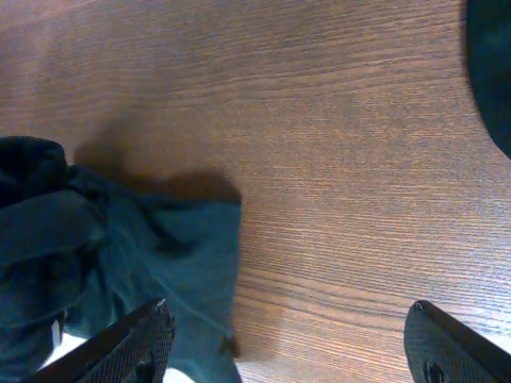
How far does the hand need to go straight ahead to be even with the dark navy garment located at column 49, row 280, in inches?
=> 4.7 inches or so.
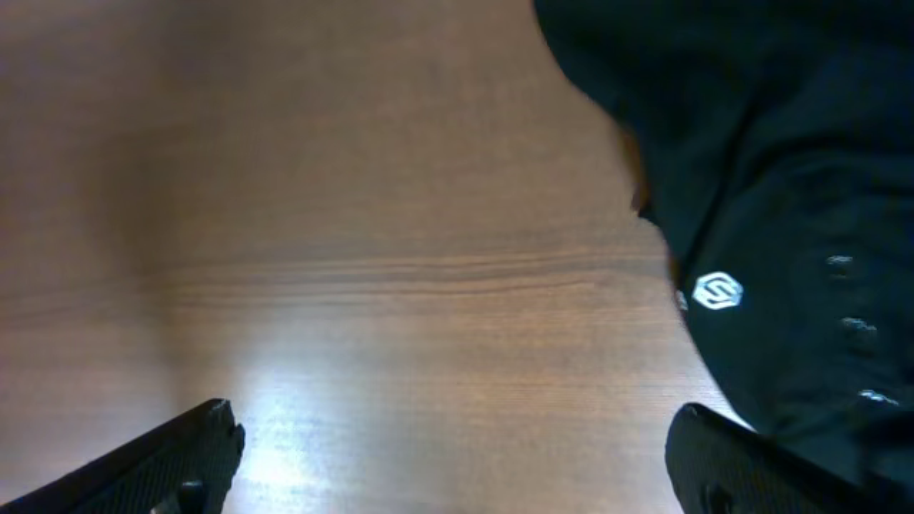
How far does the hand need to go straight ahead to be even with the dark navy garment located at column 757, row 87, in inches?
=> 7.6 inches or so.
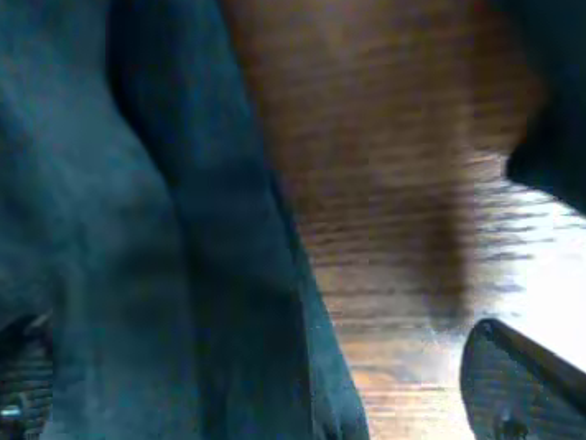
How far does the hand need to go straight ahead to be even with the grey-green cloth located at column 2, row 160, in inches?
=> 1.2 inches or so.
